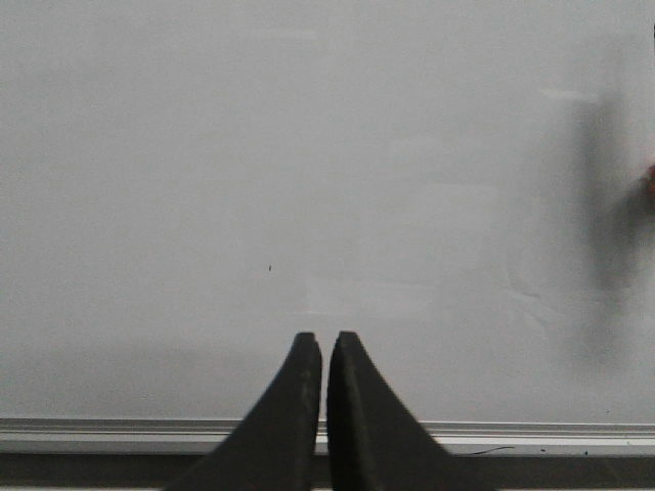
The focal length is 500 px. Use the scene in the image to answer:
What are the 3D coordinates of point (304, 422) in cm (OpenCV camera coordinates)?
(-0.4, 3.0, 7.7)

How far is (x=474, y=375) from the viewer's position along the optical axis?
10.05 inches

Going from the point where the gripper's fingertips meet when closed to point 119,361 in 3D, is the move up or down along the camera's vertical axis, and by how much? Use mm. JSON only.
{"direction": "down", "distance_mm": 30}

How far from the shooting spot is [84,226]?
8.48 inches

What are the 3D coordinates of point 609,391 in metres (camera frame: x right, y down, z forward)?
(0.146, 0.086, 0.265)

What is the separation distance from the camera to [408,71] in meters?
0.21

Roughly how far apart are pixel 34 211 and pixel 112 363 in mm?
77

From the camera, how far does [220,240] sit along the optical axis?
222mm

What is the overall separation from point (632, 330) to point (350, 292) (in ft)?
0.48

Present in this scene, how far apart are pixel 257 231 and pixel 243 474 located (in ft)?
0.54

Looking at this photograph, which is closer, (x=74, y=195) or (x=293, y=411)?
(x=293, y=411)

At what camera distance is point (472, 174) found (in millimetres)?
222

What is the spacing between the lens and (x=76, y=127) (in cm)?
20.4

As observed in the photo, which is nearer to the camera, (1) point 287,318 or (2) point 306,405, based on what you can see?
(2) point 306,405

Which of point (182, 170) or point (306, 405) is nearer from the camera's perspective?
point (306, 405)

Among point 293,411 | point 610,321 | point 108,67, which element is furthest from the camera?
point 610,321

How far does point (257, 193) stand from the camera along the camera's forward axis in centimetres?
21.7

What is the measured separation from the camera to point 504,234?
23.2 cm

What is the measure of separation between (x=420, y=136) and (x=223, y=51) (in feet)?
0.29

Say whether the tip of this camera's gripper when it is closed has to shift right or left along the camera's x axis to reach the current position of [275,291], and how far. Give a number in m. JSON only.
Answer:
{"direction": "left", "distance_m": 0.024}

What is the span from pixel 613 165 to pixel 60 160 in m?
0.24

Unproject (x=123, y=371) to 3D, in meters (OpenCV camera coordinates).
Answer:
(-0.096, 0.069, 0.238)

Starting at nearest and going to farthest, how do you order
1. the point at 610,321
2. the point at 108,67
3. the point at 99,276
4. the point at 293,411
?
the point at 293,411
the point at 108,67
the point at 99,276
the point at 610,321

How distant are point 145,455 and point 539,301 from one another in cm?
20.9

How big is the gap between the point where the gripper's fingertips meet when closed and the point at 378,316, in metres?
0.13

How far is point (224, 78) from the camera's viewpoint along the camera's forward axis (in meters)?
0.20

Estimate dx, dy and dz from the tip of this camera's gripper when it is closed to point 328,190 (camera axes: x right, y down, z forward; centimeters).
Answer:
(0.0, -4.8, 10.3)
